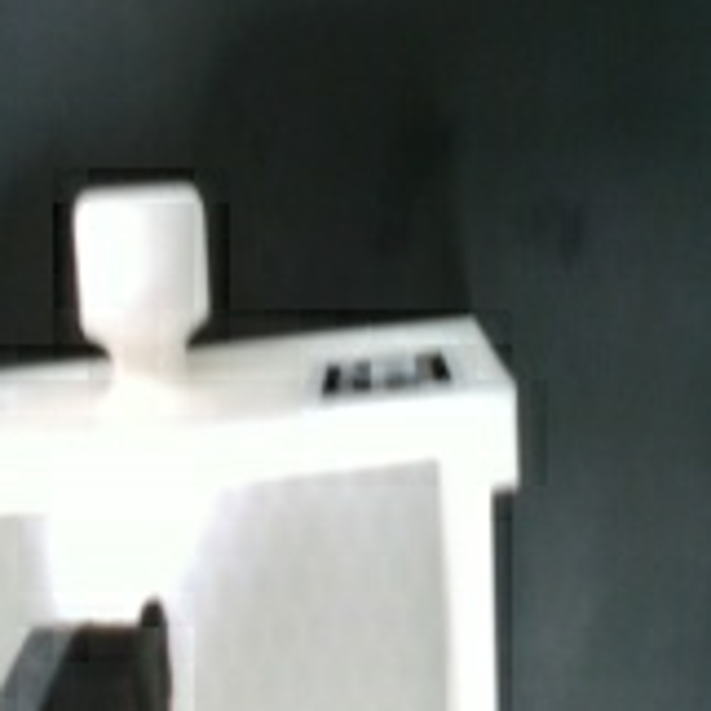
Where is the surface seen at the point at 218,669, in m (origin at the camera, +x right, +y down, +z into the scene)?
(-0.027, 0.036, 0.146)

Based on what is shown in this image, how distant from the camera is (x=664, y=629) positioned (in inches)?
5.68

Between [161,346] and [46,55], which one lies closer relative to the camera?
[161,346]

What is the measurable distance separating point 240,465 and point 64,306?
0.215 ft

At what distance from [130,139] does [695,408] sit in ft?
0.380

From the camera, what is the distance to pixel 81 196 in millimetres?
137

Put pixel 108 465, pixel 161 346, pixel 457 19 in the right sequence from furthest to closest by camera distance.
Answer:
pixel 457 19 → pixel 161 346 → pixel 108 465

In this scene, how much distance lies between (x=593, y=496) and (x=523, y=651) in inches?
0.93

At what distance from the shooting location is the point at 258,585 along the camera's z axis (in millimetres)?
144

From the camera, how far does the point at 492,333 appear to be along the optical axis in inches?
5.43

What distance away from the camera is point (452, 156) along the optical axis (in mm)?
134

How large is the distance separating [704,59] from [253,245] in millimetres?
90

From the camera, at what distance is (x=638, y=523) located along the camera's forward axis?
142 millimetres

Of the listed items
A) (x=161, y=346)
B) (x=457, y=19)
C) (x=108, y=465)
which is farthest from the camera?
(x=457, y=19)

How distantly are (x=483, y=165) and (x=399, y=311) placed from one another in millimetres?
23

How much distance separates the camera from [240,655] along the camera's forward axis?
146mm

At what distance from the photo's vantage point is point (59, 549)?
144 mm

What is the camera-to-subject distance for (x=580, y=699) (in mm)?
146

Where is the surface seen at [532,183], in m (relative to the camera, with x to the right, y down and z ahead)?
(0.035, -0.019, 0.134)

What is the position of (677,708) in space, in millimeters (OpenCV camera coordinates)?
(69, 42, 146)

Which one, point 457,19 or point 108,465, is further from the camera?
point 457,19

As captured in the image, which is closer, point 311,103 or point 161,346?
point 161,346
